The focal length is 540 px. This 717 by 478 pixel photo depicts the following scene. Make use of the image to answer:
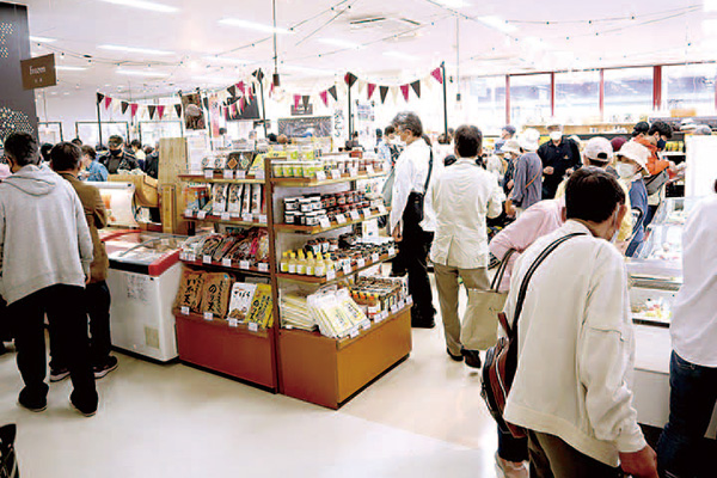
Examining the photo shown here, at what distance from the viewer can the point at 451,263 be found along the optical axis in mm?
3895

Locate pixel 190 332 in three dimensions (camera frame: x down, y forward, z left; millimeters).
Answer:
(730, 4215, 1307)

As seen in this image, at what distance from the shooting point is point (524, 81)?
17500 mm

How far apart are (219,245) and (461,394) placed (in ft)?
6.82

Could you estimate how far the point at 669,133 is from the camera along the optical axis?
6230 millimetres

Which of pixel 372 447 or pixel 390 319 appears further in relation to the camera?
pixel 390 319

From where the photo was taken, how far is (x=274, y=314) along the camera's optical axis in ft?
12.2

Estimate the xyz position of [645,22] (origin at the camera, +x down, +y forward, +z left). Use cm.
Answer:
(-385, 962, -511)

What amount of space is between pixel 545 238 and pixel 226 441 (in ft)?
7.73

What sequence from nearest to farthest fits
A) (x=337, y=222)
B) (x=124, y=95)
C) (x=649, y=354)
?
(x=649, y=354)
(x=337, y=222)
(x=124, y=95)

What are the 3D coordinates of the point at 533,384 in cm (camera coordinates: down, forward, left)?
(44, 163, -53)

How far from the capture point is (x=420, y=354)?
441 centimetres

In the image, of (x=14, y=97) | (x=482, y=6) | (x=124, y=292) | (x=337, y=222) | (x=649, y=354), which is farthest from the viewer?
(x=482, y=6)

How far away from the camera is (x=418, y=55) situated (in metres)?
13.3

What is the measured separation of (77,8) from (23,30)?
200cm

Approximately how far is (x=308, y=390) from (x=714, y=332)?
2.40m

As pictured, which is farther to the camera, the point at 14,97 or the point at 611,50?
the point at 611,50

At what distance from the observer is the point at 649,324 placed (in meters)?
2.90

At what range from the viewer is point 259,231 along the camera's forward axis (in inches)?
159

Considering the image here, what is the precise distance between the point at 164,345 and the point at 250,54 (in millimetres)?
9319

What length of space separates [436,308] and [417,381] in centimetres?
174

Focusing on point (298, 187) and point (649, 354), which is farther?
point (298, 187)

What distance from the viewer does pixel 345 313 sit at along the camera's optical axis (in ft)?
11.9
